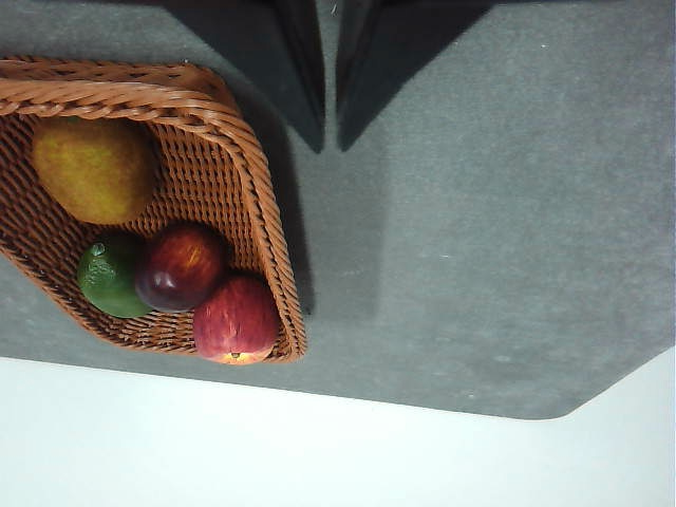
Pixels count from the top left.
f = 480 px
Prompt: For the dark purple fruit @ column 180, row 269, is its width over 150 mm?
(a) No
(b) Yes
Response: (a) No

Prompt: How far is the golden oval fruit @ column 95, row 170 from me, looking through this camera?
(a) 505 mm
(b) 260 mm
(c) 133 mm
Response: (b) 260 mm

